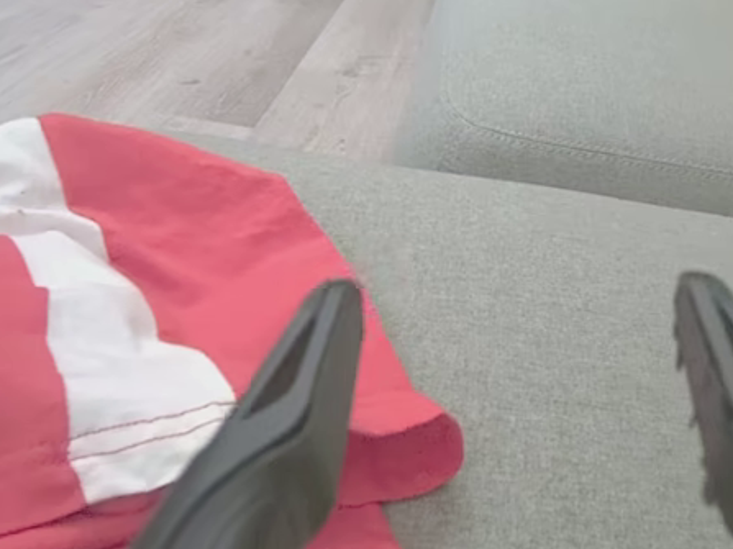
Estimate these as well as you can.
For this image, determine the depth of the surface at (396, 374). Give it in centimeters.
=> About 29.1 cm from the camera.
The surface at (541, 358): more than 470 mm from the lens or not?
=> no
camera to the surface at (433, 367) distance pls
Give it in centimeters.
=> The camera is 30.5 cm from the surface at (433, 367).
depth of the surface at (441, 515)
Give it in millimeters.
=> The camera is 251 mm from the surface at (441, 515).
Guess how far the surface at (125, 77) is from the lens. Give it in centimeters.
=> It's roughly 145.6 cm from the lens.
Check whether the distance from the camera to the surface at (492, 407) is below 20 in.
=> yes
